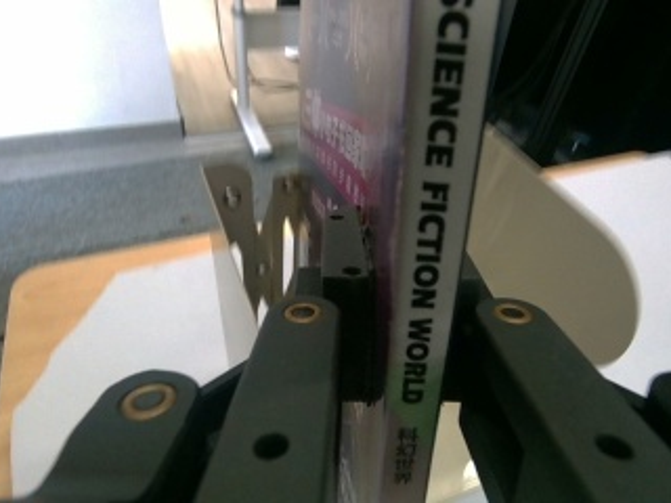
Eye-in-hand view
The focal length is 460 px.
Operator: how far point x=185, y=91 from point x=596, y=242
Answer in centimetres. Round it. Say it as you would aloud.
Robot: two hundred eleven centimetres
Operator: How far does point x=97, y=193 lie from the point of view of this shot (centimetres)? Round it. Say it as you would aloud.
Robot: one hundred forty-seven centimetres
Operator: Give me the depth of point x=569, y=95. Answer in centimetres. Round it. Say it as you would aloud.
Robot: one hundred sixty-four centimetres
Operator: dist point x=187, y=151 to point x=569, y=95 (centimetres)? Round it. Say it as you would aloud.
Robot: one hundred forty-two centimetres
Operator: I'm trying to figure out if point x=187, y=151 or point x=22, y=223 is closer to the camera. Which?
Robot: point x=22, y=223
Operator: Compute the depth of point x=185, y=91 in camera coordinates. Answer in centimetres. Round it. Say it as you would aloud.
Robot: two hundred three centimetres
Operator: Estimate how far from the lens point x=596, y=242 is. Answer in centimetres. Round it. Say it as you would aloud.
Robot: twenty centimetres
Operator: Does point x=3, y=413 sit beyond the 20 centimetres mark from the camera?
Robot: yes
